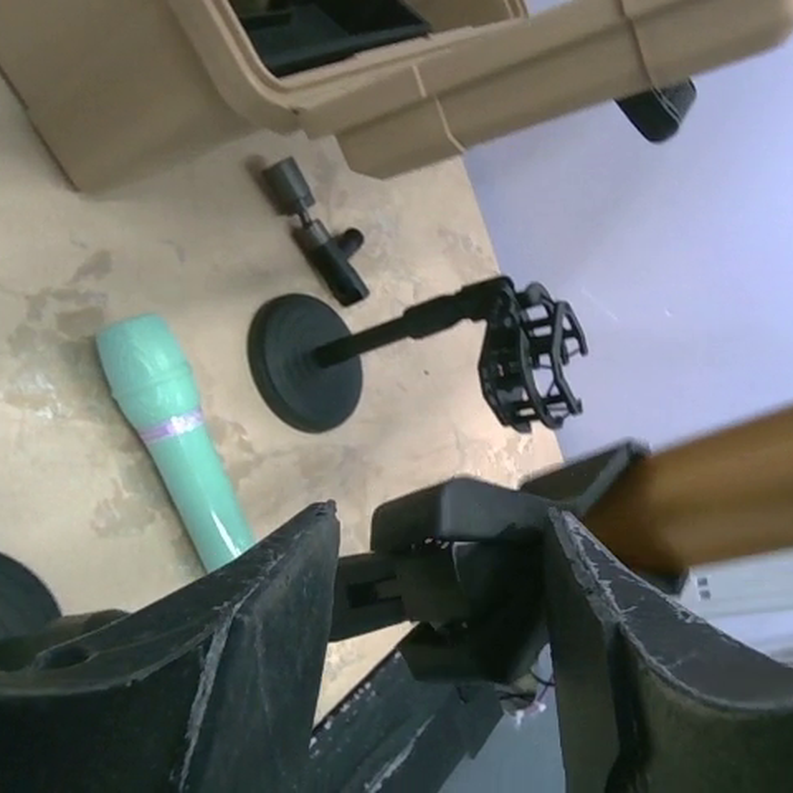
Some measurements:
The teal microphone sits toward which compass direction, east or west, if this photo was taken with the camera level and looking south? -> east
Is the teal microphone in the direction the gripper goes when it moves right in the camera image? -> no
